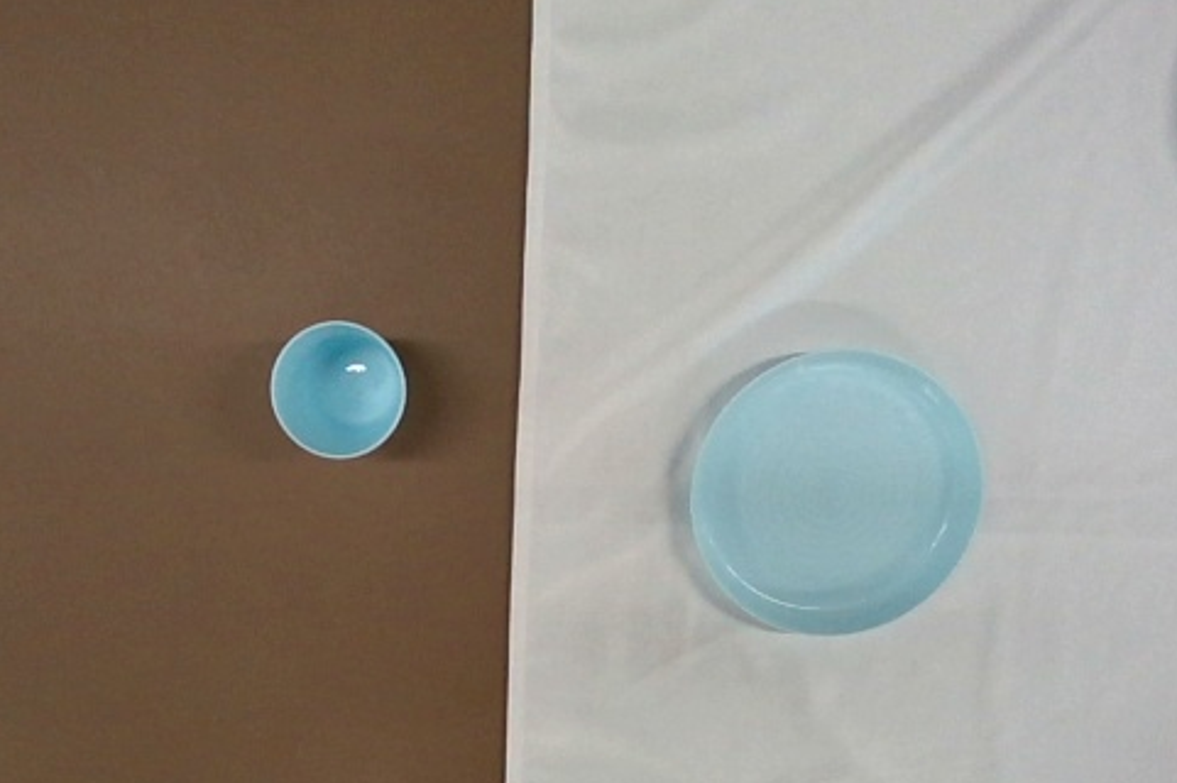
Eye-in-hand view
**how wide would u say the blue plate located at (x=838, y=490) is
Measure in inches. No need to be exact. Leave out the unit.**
7

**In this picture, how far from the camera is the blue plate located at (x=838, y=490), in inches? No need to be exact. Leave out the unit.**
24

